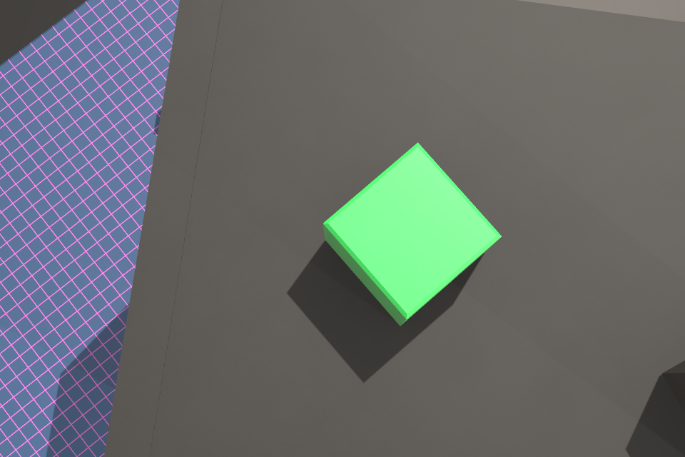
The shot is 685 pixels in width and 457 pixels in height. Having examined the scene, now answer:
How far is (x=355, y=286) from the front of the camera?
1.142ft

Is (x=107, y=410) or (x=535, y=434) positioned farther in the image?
(x=107, y=410)

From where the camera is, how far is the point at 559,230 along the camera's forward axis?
351 mm

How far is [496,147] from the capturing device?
35.5 cm

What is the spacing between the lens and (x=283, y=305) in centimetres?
34.7

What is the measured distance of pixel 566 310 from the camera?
34.7 cm

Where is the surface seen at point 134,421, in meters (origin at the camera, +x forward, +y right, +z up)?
(0.341, -0.067, -0.062)

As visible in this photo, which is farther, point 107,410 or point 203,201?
point 107,410

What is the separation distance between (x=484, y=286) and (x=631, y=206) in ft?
0.183

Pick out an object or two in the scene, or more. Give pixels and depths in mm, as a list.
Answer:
- cube (409,233): 313 mm

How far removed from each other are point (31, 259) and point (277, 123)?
0.395m

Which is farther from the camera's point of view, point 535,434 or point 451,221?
point 535,434

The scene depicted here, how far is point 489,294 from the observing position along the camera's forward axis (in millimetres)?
348

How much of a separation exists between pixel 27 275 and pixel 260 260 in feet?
1.296

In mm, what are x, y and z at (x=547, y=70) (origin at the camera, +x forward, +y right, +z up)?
(359, 69, 53)

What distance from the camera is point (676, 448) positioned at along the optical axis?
1.117 ft

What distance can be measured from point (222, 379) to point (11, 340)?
0.393 m

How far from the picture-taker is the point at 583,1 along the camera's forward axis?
44.2cm
